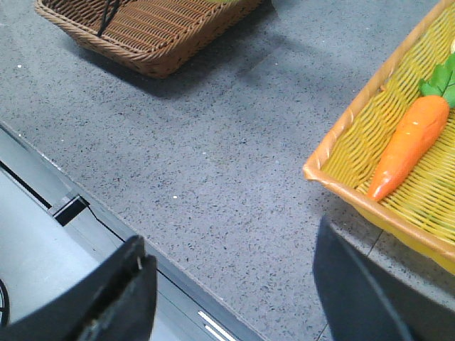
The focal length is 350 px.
Along the approach direction, how far is the toy carrot past the fingertips, in centimeters? Digits only.
Answer: 23.4
Exercise: find the lateral displacement from the fingertips to the toy carrot. I need it in centimeters. Digits only. Positive means right.
Answer: 18.5
